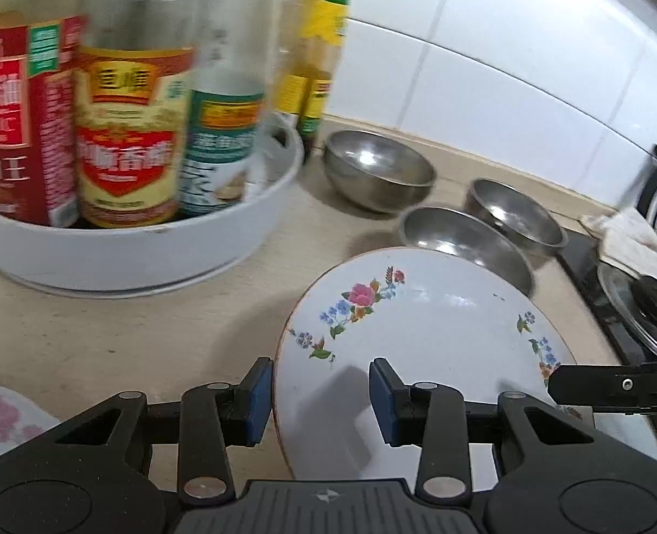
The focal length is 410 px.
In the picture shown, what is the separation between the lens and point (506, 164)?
1.729ft

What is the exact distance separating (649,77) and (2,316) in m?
0.805

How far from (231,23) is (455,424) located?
216 millimetres

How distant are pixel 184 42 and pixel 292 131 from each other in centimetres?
18.7

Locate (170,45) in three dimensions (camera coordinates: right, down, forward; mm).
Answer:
(-73, -102, 156)

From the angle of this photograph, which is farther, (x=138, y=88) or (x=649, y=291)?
(x=649, y=291)

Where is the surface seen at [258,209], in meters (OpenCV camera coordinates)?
(-0.045, -0.037, 0.256)

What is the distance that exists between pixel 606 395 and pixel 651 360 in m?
0.302

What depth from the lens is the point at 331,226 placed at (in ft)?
1.168

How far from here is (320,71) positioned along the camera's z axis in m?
0.360

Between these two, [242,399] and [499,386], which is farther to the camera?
[499,386]

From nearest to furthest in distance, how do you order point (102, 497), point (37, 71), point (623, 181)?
1. point (102, 497)
2. point (37, 71)
3. point (623, 181)

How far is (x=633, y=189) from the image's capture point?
21.99 inches

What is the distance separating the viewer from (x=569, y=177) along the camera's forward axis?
0.542 m

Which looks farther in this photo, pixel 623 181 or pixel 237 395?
pixel 623 181

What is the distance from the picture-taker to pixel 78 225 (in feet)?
0.688

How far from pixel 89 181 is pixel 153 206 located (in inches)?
1.55

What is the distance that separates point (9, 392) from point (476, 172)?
550 mm

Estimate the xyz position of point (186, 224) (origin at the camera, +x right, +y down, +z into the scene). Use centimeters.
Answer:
(-7.8, -2.3, 21.2)

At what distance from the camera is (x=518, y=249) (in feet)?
1.005

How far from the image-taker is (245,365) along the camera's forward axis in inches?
8.75

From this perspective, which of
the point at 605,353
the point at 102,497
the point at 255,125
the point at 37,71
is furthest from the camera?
the point at 605,353

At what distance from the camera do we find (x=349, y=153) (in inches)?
15.63
